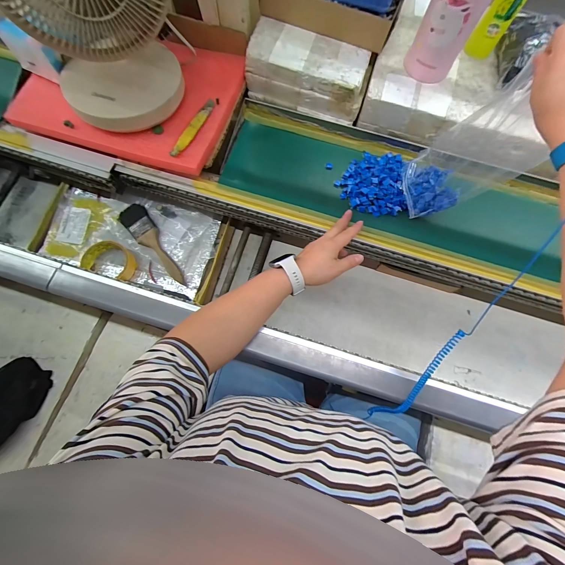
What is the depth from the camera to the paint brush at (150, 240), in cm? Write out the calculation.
Edges: (122, 211), (186, 285)
True span parallel to the image plane ≈ 19.3 cm
Apparent span = √((186 − 122)² + (285 − 211)²) = 98 px
Focal length ≈ 280 px
Depth = focal length × true span ÷ apparent span = 280 × 19.3 ÷ 98 = 55.1 cm
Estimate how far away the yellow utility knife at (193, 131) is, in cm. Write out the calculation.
Edges: (213, 99), (173, 157)
True span parallel to the image plane ≈ 12.1 cm
Apparent span = √((213 − 173)² + (157 − 99)²) = 70 px
Depth = focal length × true span ÷ apparent span = 280 × 12.1 ÷ 70 = 48.4 cm
